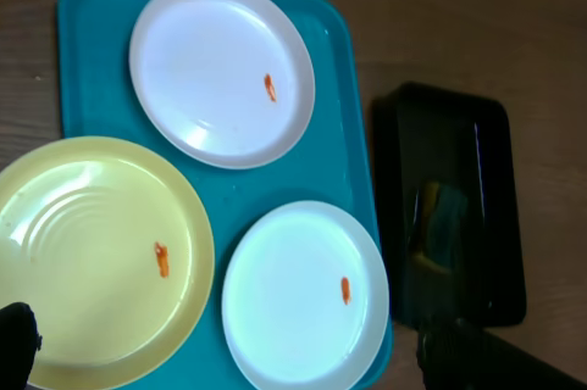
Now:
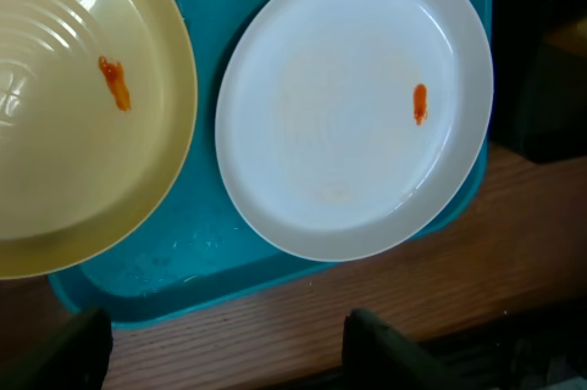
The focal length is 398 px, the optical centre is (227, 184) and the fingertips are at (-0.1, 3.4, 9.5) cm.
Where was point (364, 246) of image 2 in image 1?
out of view
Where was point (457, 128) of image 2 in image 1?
[370, 308]
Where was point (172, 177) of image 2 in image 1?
[191, 326]
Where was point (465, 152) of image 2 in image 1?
[377, 325]
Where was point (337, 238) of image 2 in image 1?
[301, 388]
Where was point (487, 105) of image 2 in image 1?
[385, 293]
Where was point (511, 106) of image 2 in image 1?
[399, 295]
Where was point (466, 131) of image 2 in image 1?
[376, 310]
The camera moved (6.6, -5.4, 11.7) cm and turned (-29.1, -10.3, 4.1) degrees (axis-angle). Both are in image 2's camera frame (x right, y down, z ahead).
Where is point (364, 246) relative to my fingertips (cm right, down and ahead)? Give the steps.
Match in image 1: out of view, so can't triangulate
Depth by eye ≈ 27.6 cm
Right of the camera = (x - centre x) · depth / focal length = (364 - 227) · 27.6 / 398 = 9.5 cm
Down from the camera = (y - centre y) · depth / focal length = (246 - 184) · 27.6 / 398 = 4.3 cm
Offset = (right, down, depth) - fingertips = (9.5, 4.3, 27.6) - (-0.1, 3.4, 9.5) = (9.6, 0.9, 18.1) cm
Between the fingers? no
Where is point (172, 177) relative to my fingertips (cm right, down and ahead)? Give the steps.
Match in image 1: (191, 326)
Lens distortion: small
With the camera's turn undone = (191, 326) rotated by (29.1, 10.3, -4.1) degrees = (267, 117)
Parallax in x = 267 - 172 = 95 px
Pixels from centre = 267 - 227 = 40 px
Depth = (focal length · move right - pixels from centre · move ahead) / parallax = (398 · 6.6 - 40 · 11.7) / 95 = (2626.8 - 468) / 95 = 2158.8 / 95 = 22.7 cm
Right of the camera = (x - centre x) · depth / focal length = (172 - 227) · 22.7 / 398 = -3.1 cm
Down from the camera = (y - centre y) · depth / focal length = (177 - 184) · 22.7 / 398 = -0.4 cm
Offset = (right, down, depth) - fingertips = (-3.1, -0.4, 22.7) - (-0.1, 3.4, 9.5) = (-3.0, -3.8, 13.2) cm
Between the fingers? no
